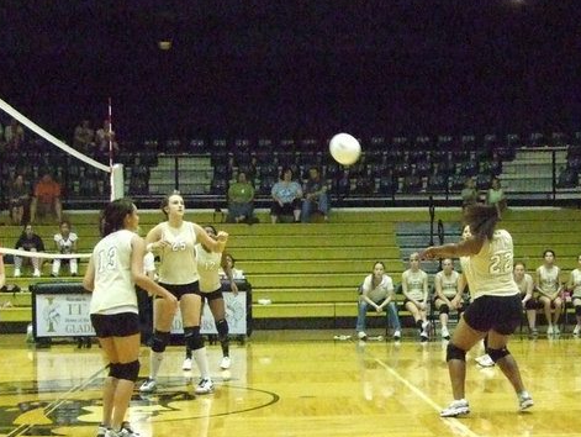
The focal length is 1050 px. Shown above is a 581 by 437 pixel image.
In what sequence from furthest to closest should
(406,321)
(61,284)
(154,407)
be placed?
(406,321) > (61,284) > (154,407)

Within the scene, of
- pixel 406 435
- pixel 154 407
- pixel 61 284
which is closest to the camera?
pixel 406 435

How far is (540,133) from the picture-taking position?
87.4 ft

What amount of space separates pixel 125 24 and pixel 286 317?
9.64 m

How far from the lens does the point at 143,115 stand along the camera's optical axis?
2765 centimetres

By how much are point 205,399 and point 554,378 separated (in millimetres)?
3884

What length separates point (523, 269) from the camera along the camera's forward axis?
56.3 feet

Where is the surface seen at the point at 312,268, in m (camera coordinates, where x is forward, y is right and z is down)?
(21.85, 0.46, 1.03)

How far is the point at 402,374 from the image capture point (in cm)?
1207

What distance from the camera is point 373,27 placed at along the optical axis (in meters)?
26.6

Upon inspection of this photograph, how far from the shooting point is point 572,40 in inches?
1042

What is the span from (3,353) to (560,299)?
31.2ft

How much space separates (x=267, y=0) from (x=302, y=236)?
245 inches

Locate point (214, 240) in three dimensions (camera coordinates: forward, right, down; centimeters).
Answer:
(978, -70, 20)

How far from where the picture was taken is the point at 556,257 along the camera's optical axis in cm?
2189

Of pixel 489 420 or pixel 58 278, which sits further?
pixel 58 278

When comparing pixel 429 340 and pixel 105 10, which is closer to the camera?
pixel 429 340

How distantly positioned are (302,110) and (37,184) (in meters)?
8.09

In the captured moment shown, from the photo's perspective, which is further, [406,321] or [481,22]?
[481,22]

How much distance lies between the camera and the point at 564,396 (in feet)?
31.5

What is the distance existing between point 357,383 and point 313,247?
11470 mm

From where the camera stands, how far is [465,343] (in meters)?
8.39

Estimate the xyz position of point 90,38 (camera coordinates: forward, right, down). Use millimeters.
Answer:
(26556, -4978, -4484)
